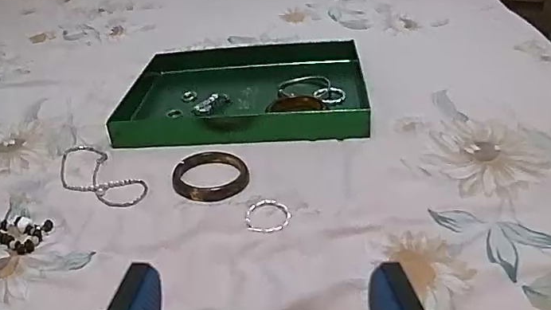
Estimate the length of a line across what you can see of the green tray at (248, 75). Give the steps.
Physical size ≈ 31.4 cm
Edges: (121, 99), (366, 88)
Size in pixels = √((366 - 121)² + (99 - 88)²) = 245 px
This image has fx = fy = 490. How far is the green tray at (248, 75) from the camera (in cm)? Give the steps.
Depth = focal length · physical size / size in pixels = 490 · 31.4 / 245 = 62.8 cm
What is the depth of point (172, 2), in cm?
109.5
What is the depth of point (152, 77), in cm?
70.5
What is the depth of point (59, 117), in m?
0.632
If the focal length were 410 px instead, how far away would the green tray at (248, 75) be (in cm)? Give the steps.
Depth = focal length · physical size / size in pixels = 410 · 31.4 / 245 = 52.5 cm
